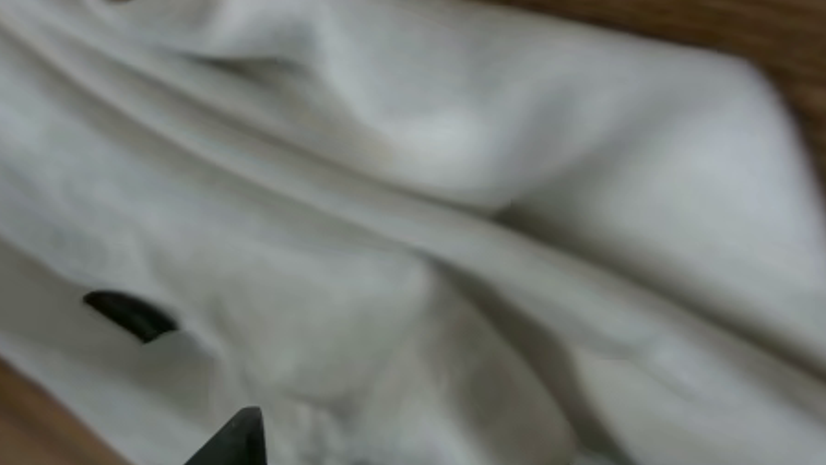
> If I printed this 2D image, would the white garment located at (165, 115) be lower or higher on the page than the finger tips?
higher
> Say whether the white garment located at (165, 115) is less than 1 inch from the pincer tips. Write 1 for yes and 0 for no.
0
